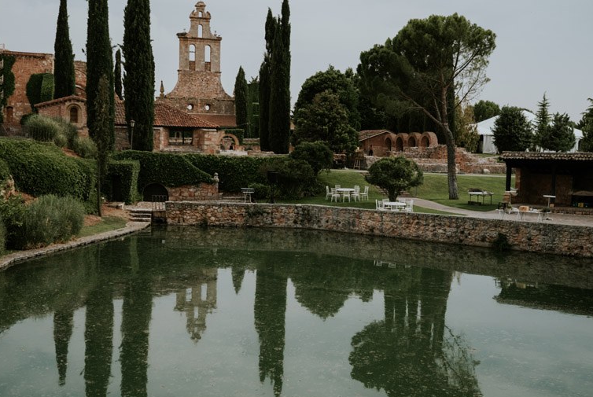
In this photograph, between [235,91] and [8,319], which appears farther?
[235,91]

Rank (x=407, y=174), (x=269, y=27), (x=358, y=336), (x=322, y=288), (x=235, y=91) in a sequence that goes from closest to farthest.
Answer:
(x=358, y=336), (x=322, y=288), (x=407, y=174), (x=269, y=27), (x=235, y=91)

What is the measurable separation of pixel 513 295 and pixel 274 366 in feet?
25.4

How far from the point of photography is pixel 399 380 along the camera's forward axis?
333 inches

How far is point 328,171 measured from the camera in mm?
31313

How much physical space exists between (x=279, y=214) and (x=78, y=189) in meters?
8.26

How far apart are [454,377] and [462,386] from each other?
12.7 inches

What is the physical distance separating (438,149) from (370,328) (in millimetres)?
31207

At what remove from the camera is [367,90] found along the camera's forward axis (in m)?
30.2

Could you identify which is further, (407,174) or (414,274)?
(407,174)

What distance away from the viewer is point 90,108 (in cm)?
2724

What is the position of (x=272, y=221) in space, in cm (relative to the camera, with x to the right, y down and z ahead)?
(-104, 99, 2472)

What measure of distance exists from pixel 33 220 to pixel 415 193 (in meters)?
19.1

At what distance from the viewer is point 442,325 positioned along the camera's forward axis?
37.2 ft

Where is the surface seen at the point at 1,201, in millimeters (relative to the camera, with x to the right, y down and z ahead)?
(-8133, 86, 15602)

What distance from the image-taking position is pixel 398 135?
4539 cm

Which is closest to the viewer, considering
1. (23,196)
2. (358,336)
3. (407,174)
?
(358,336)

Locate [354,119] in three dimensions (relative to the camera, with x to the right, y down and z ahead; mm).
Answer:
(4231, -5819, 41915)

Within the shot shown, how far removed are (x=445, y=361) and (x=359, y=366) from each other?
1474mm

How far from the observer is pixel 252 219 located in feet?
81.0

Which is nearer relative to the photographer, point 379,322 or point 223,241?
point 379,322

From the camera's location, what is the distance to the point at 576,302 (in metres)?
13.5

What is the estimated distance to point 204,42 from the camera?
54.1 meters
